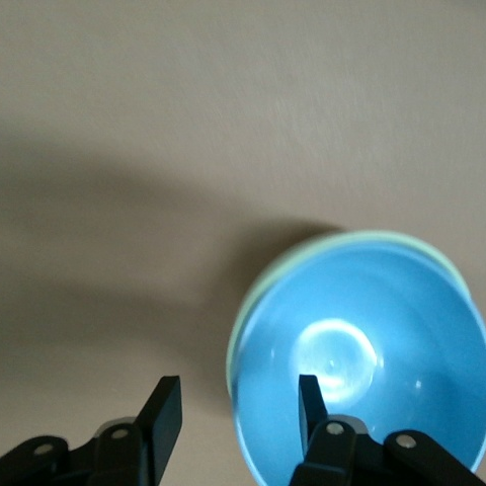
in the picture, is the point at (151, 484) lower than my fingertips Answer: Yes.
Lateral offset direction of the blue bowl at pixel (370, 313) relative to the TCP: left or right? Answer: Right.
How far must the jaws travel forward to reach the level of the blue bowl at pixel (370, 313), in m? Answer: 0.066 m.
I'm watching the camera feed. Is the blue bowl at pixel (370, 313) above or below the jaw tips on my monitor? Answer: Above.
